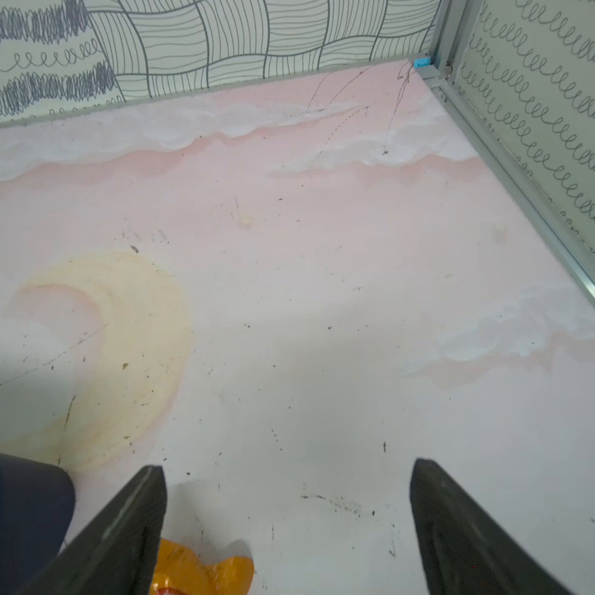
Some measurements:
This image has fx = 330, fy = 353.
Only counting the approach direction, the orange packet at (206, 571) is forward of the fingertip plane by 0.9 inches.
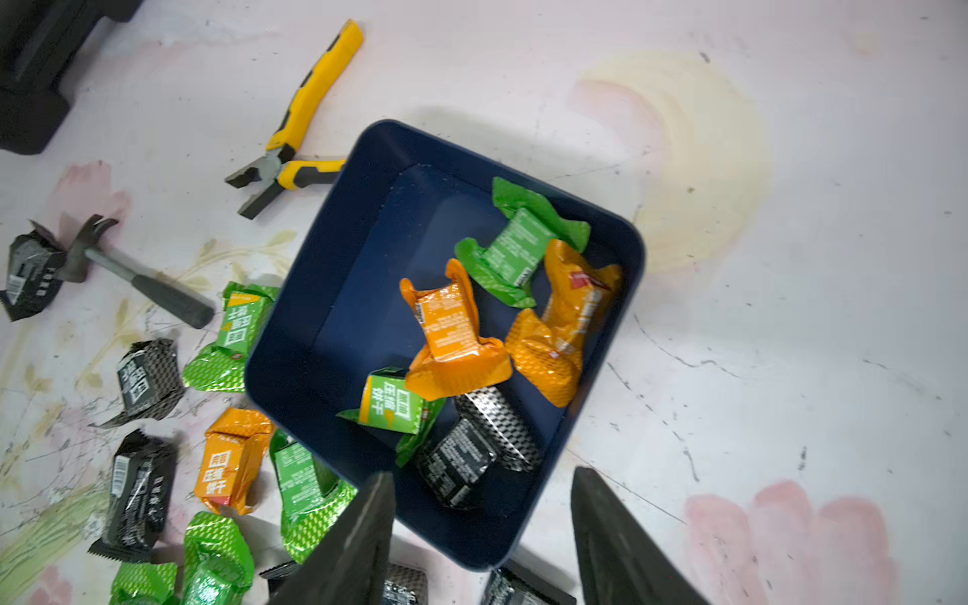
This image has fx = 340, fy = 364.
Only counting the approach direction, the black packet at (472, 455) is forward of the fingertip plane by 3.4 inches.
